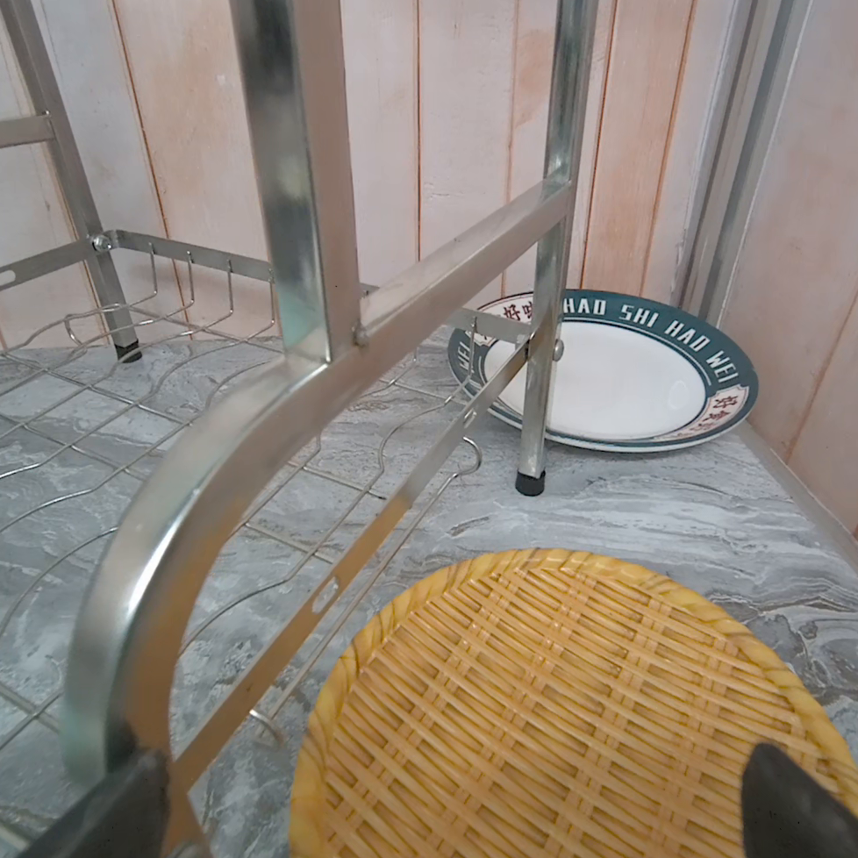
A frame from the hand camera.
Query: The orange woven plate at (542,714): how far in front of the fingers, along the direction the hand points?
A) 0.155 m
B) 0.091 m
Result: B)
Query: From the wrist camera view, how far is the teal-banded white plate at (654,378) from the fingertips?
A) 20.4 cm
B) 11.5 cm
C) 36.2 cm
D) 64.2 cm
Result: C)
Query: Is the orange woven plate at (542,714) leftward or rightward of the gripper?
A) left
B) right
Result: B)
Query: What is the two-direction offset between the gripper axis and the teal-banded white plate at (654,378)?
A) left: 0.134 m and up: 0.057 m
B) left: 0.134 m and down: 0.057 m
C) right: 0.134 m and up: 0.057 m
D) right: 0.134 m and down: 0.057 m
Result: D)
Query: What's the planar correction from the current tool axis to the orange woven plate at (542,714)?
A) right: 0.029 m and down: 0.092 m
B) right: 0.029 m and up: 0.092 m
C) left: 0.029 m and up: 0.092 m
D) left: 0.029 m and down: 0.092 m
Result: A)
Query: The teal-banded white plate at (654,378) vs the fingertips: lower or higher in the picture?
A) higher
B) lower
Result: A)
